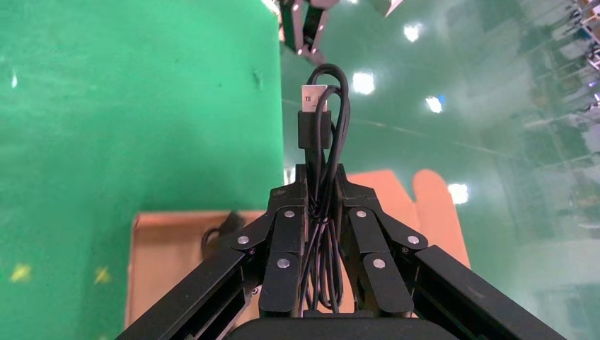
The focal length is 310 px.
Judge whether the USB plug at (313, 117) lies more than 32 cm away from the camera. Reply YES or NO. NO
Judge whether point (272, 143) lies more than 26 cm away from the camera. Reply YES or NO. YES
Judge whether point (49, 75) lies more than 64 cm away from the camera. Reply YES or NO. NO
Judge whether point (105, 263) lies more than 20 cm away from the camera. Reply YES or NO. YES
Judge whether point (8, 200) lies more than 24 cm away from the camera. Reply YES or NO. YES
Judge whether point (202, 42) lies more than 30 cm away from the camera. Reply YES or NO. YES
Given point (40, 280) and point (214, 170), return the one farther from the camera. Point (214, 170)
